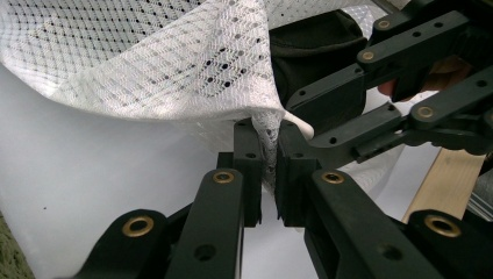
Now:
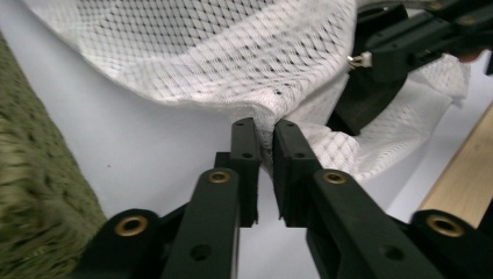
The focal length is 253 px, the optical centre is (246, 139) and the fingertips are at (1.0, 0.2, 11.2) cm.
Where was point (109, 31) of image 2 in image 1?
[46, 43]
